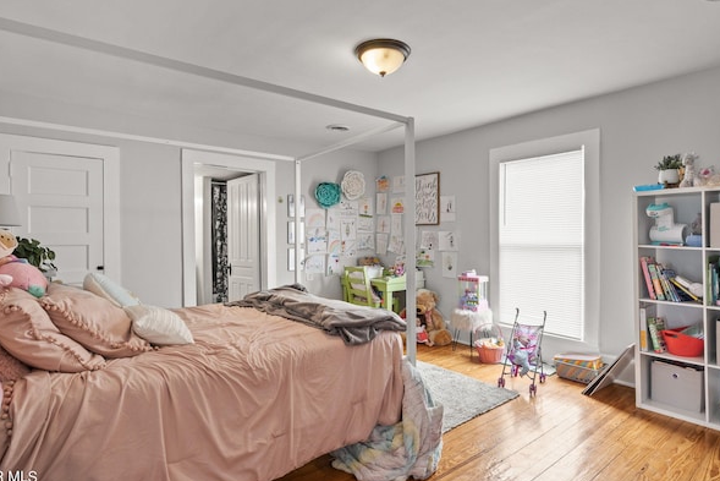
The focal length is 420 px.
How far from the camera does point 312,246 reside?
5034 mm

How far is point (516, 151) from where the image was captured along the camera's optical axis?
4064mm

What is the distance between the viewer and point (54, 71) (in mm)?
2860

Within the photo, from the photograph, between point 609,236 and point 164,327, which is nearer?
point 164,327

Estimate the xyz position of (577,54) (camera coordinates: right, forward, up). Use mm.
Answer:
(1359, 2615, 1160)

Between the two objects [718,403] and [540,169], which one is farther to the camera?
[540,169]

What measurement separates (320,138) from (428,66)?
2.25 metres

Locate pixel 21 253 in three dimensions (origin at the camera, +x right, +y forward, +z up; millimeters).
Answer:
(-2187, 2748, -87)

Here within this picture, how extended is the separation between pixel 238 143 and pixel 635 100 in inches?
144

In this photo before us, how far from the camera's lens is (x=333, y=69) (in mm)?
2836

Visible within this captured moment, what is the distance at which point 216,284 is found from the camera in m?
6.00

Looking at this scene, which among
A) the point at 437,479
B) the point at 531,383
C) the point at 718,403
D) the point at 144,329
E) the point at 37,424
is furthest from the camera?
the point at 531,383

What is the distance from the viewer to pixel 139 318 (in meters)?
1.82

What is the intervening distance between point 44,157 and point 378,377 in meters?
3.24

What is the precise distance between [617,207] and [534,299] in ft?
3.68

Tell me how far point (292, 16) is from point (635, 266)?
9.10ft

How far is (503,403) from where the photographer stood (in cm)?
304

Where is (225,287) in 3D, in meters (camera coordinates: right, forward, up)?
(-1.88, 5.94, -0.65)

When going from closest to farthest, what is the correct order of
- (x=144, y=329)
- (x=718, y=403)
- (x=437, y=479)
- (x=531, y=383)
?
1. (x=144, y=329)
2. (x=437, y=479)
3. (x=718, y=403)
4. (x=531, y=383)

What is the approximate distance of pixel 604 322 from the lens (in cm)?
351

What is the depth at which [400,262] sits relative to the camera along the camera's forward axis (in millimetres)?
5203

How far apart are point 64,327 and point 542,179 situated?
12.3ft

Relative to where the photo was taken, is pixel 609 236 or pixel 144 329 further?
pixel 609 236
